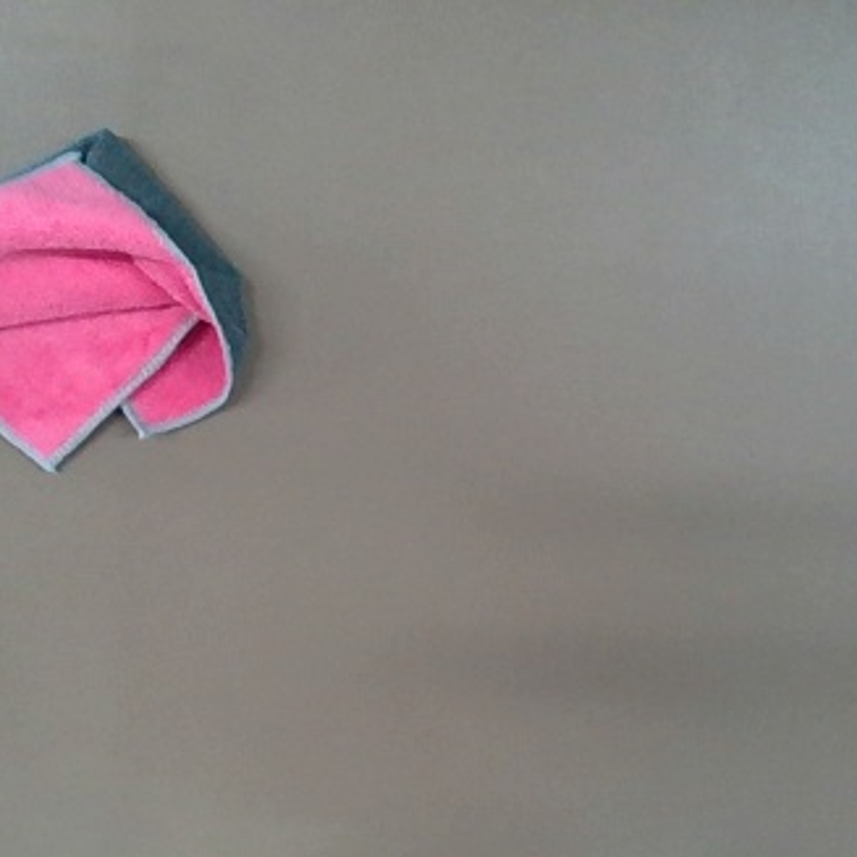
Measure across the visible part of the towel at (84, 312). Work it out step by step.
Real size: about 14.1 cm
Endpoints: (15, 176), (146, 432)
Size in the image = sqrt((146 - 15)^2 + (432 - 176)^2) = 288 px
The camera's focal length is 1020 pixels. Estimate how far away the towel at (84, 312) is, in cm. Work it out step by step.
Distance from the camera = focal length * real size / size in the image = 1020 * 14.1 / 288 = 49.9 cm
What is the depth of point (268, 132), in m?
0.511
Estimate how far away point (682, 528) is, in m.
0.576
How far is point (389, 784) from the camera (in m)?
0.613
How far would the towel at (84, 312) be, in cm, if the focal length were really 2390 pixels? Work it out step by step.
Distance from the camera = focal length * real size / size in the image = 2390 * 14.1 / 288 = 117.0 cm
